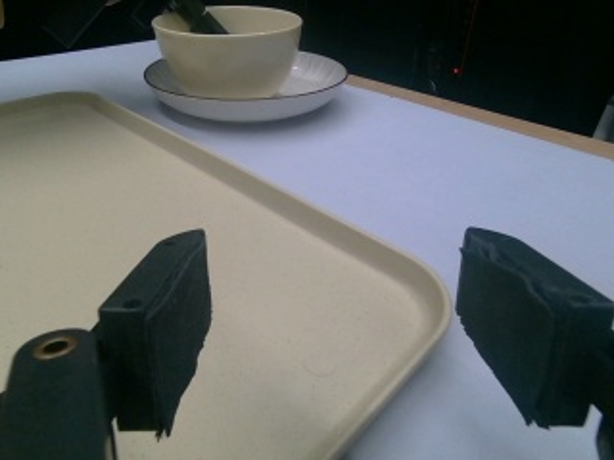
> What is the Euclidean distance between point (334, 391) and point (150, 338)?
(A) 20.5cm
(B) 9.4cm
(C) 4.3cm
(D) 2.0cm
(B)
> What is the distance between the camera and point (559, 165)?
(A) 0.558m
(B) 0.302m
(B)
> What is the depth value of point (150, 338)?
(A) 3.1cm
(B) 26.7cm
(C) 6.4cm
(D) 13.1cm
(C)
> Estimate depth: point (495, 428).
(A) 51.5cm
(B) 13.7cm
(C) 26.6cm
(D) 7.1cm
(B)
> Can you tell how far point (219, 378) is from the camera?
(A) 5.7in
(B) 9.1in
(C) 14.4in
(A)
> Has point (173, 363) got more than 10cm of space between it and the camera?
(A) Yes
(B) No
(B)
